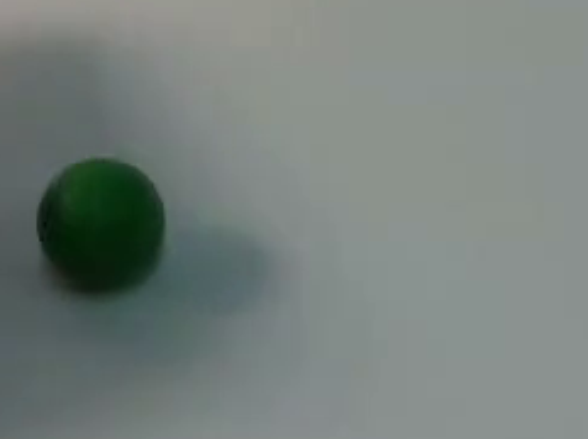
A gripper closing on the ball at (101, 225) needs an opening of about 43 mm.
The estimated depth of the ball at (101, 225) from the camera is 506 mm.
